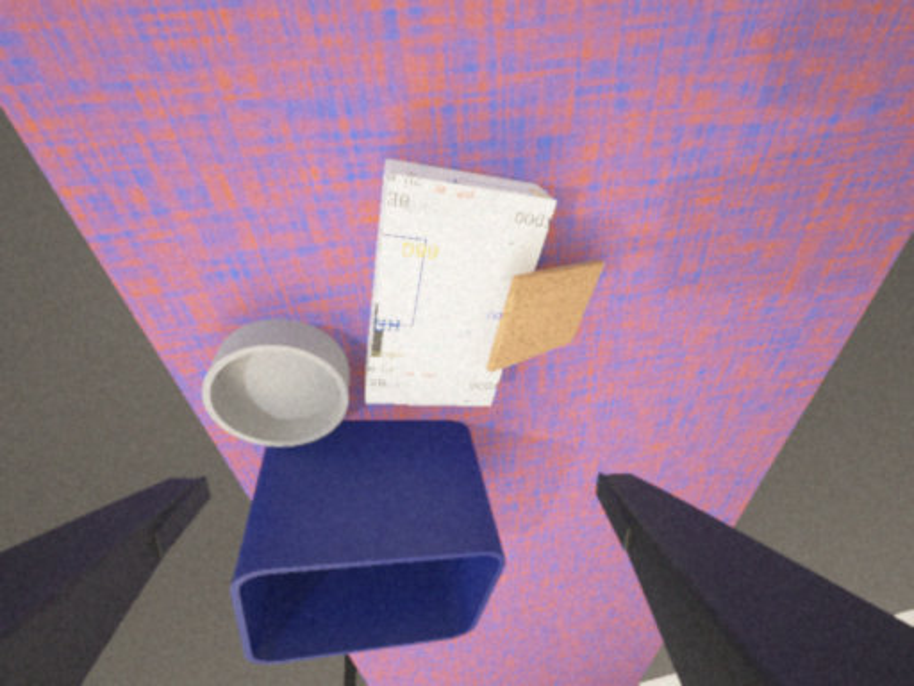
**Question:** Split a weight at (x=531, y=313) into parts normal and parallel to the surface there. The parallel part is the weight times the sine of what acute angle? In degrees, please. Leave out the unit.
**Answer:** 29

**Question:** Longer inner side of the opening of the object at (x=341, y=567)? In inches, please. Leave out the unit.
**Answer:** 6

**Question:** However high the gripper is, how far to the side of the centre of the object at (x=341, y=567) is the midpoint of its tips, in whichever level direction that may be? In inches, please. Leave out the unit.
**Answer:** 8

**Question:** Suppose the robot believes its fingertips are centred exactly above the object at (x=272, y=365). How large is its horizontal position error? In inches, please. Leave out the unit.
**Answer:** 5

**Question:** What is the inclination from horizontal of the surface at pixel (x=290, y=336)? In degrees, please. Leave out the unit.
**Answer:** 90

